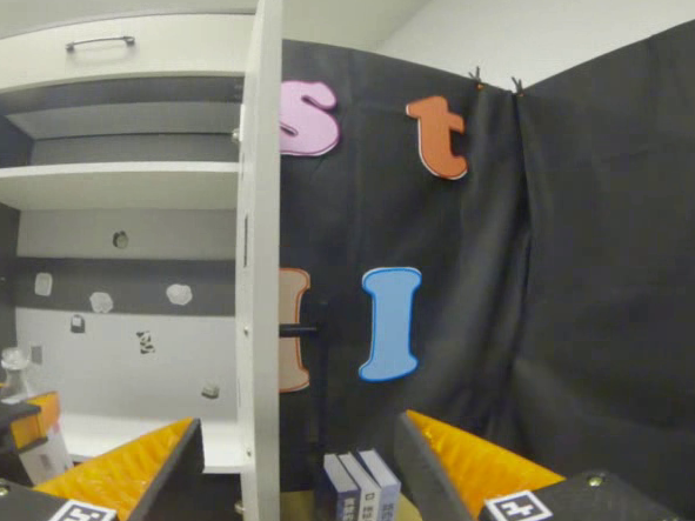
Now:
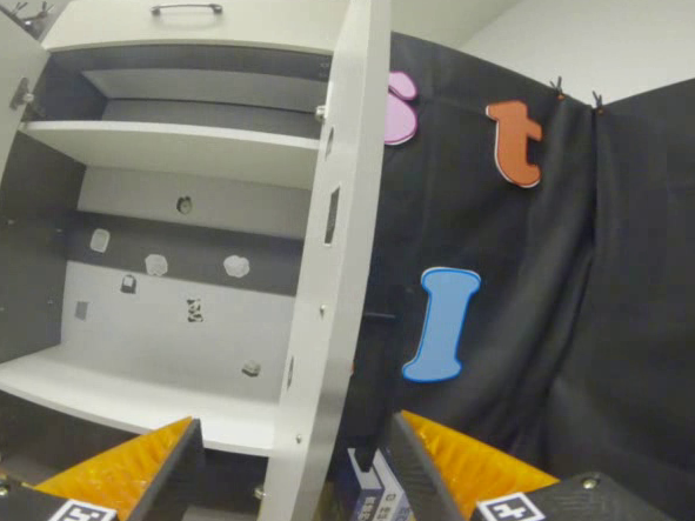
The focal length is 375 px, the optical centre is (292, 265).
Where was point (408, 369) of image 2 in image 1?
[365, 371]
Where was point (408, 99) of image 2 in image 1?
[328, 108]
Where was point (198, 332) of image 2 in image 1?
[152, 362]
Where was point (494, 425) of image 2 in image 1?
[462, 412]
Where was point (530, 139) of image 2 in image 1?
[453, 131]
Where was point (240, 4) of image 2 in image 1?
[152, 33]
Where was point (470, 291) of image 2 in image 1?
[413, 287]
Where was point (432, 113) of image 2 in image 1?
[353, 119]
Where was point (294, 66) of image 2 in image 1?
[210, 91]
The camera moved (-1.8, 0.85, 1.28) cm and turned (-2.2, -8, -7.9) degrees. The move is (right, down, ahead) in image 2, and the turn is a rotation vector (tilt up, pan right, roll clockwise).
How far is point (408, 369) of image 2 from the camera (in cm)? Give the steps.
Match in image 1: (365, 371)
Lens distortion: too large to triangulate
Estimated depth: about 84.8 cm
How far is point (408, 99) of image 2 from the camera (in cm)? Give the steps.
Match in image 1: (328, 108)
Lens distortion: too large to triangulate
Estimated depth: about 79.7 cm
